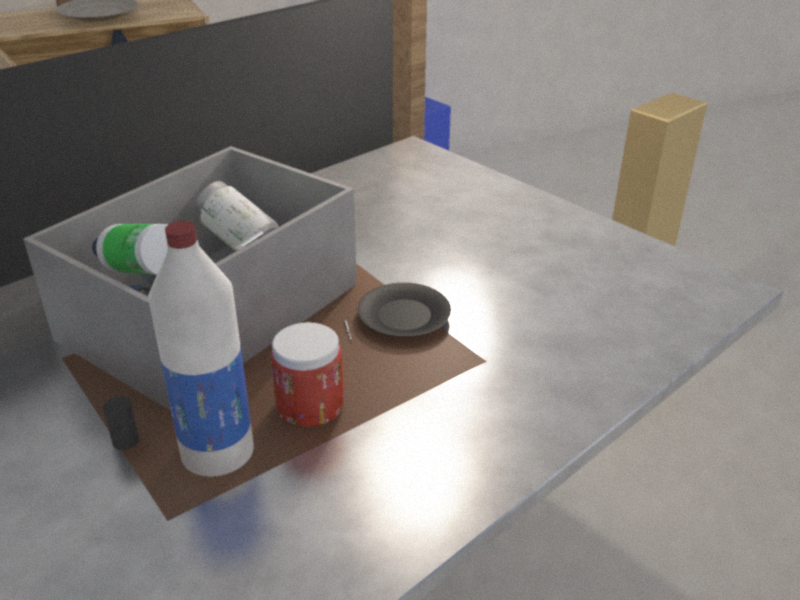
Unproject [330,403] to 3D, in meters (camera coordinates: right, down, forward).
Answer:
(-0.087, 0.130, 1.018)

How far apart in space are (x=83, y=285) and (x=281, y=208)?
37.5 centimetres

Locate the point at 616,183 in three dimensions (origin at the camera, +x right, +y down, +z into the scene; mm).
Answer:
(972, -523, 3643)

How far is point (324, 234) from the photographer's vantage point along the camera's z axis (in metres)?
1.191

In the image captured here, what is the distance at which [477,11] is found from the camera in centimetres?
356.7

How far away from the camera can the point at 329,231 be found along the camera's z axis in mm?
1198

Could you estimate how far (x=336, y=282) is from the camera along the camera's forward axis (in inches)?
49.55

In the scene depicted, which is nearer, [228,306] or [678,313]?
[228,306]

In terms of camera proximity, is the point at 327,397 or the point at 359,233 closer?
the point at 327,397

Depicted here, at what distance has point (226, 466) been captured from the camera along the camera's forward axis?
0.958 meters

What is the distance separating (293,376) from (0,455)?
371 millimetres

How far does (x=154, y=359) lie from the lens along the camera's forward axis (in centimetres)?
101.7

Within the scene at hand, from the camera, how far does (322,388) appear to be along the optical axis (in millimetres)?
997

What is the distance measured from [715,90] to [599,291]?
3578 mm

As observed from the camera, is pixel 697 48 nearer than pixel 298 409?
No

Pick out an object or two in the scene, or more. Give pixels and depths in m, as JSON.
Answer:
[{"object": "jar", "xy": [307, 374], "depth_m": 0.979}, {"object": "bottle", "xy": [201, 356], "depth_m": 0.862}]

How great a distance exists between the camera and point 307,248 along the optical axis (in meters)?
1.169

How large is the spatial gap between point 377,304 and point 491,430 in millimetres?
308
